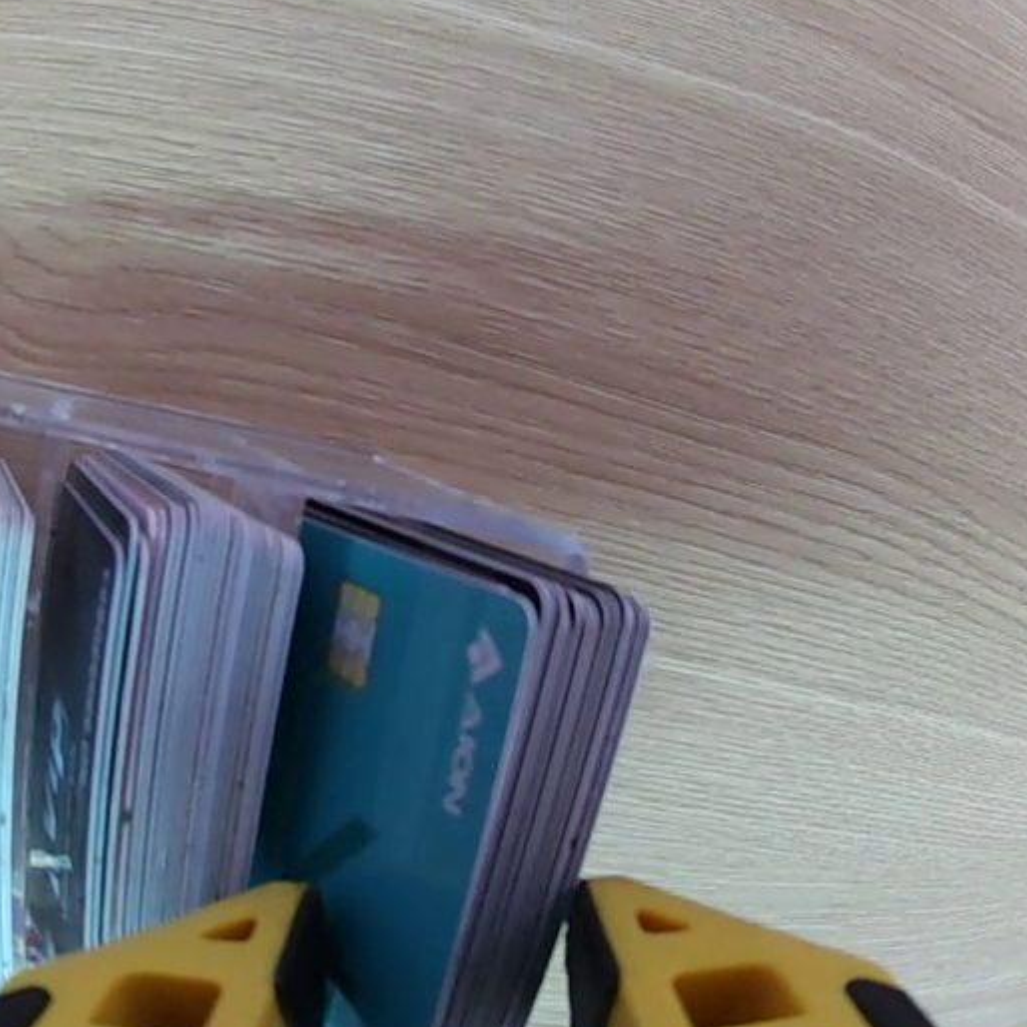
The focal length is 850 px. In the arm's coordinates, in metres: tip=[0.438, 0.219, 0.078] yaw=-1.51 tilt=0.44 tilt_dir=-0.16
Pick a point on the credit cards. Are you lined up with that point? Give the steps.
Credit cards: pixel (412, 750)
Spot straight below the gripper: (455, 917)
Offset right in the image: about -0.005 m
Offset up in the image: about 0.024 m
Image right, in the arm's axes = (cos(yaw), sin(yaw)) = (cos(-1.51), sin(-1.51)) = (0.061, -0.998)
Image up, in the arm's axes = (-sin(yaw), cos(yaw)) = (0.998, 0.061)
Move = offset right * image right + offset up * image up = -0.005 * (0.061, -0.998) + 0.024 * (0.998, 0.061) = (0.024, 0.006) m
Target = tip + move = (0.438, 0.219) + (0.024, 0.006) = (0.462, 0.225) m
Distance to move = sqrt(0.024^2 + 0.006^2) = 0.025 m
Lined up (within 0.02 m)? 0.025 >= 0.02, so no
